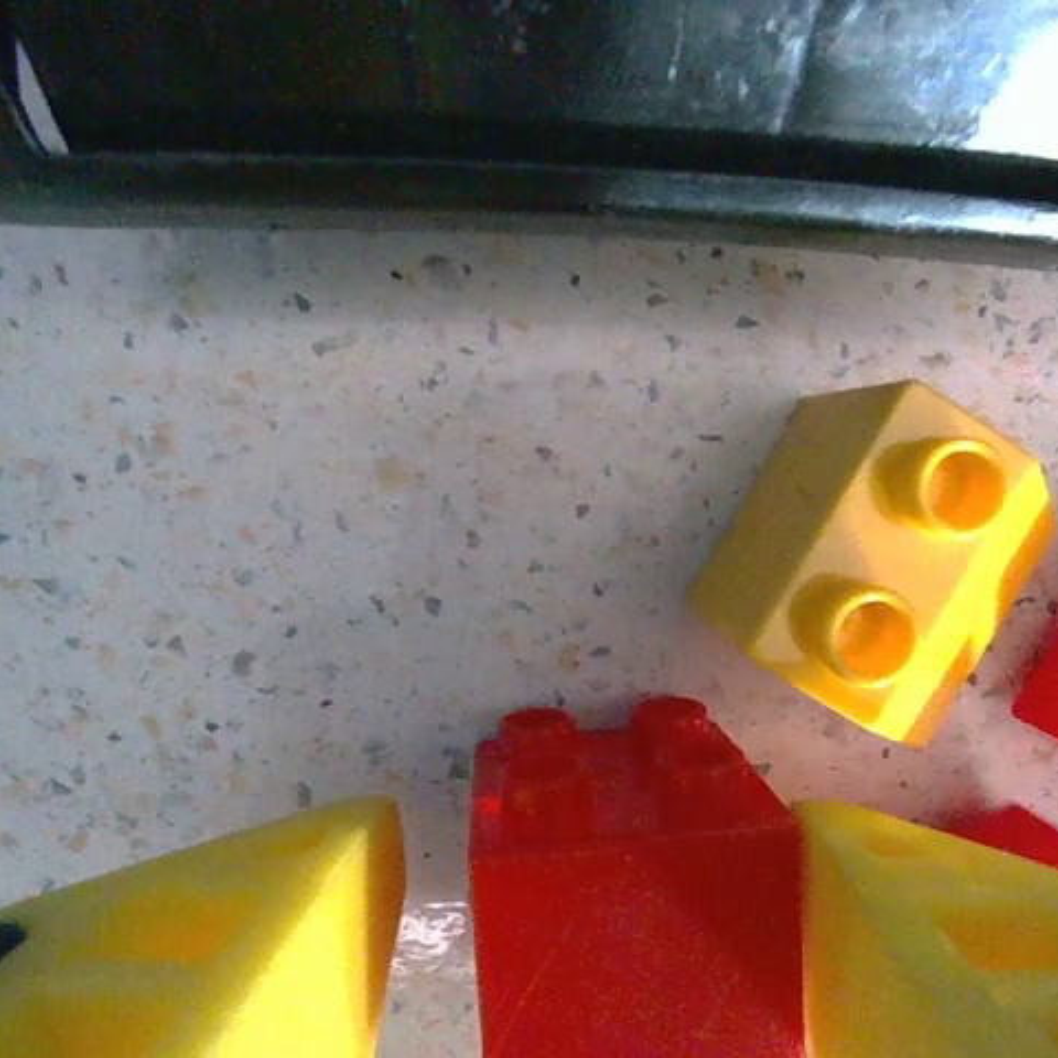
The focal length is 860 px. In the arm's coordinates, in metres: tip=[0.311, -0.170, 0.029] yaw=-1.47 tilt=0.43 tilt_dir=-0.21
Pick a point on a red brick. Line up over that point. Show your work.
Red brick: at (613, 770)
Spot straight below the gripper: (591, 843)
Error right in the picture ≈ 0.003 m
Error up in the picture ≈ 0.007 m
Picture right, in the arm's axes = (cos(yaw), sin(yaw)) = (cos(-1.47), sin(-1.47)) = (0.101, -0.995)
Picture up, in the arm's axes = (-sin(yaw), cos(yaw)) = (0.995, 0.101)
Move = error right × picture right + error up × picture up = 0.003 × (0.101, -0.995) + 0.007 × (0.995, 0.101) = (0.007, -0.002) m
New position = tip + move = (0.311, -0.170) + (0.007, -0.002) = (0.318, -0.172) m
Distance to move = √(0.007² + (-0.002)²) = 0.007 m
Lined up before the move (within 0.02 m)? 0.007 < 0.02, so yes
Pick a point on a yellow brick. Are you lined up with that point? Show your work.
Yellow brick: at (878, 552)
Spot straight below the gripper: (591, 843)
Error right in the picture ≈ 0.026 m
Error up in the picture ≈ 0.034 m
Picture right, in the arm's axes = (cos(yaw), sin(yaw)) = (cos(-1.47), sin(-1.47)) = (0.101, -0.995)
Picture up, in the arm's axes = (-sin(yaw), cos(yaw)) = (0.995, 0.101)
Move = error right × picture right + error up × picture up = 0.026 × (0.101, -0.995) + 0.034 × (0.995, 0.101) = (0.036, -0.022) m
New position = tip + move = (0.311, -0.170) + (0.036, -0.022) = (0.347, -0.192) m
Distance to move = √(0.036² + (-0.022)²) = 0.042 m
Lined up (within 0.02 m)? 0.042 ≥ 0.02, so no
